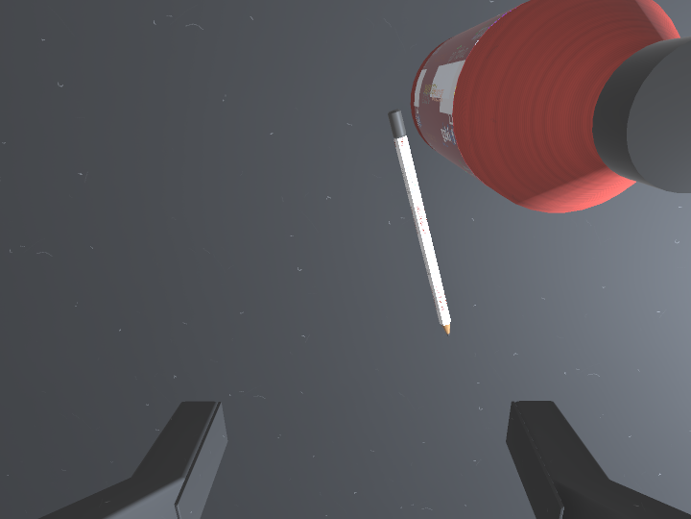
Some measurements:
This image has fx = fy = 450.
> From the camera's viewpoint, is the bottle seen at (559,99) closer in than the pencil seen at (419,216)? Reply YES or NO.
YES.
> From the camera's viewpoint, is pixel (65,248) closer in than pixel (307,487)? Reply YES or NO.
YES.
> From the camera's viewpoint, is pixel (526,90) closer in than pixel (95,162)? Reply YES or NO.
YES.
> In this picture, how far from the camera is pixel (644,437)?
13.2 inches from the camera.
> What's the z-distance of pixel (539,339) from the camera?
Around 12.0 inches.
